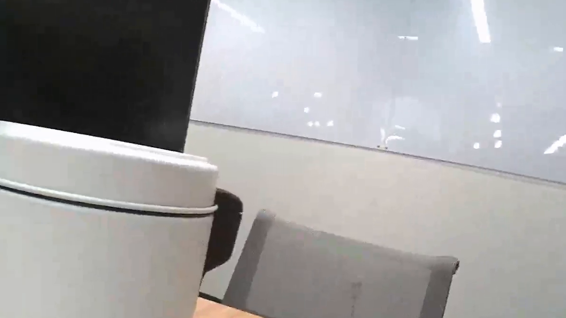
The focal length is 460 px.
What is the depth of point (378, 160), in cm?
245.0
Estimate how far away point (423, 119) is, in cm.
232.6
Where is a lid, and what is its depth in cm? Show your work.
Location: (24, 158)
Endpoints: (90, 203), (102, 138)
Span in pixels = √((102 − 90)² + (203 − 138)²) = 66 px
Real span ≈ 3.7 cm
Depth = focal length × real span ÷ span in pixels = 460 × 3.7 ÷ 66 = 25.8 cm
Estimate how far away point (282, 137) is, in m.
2.731
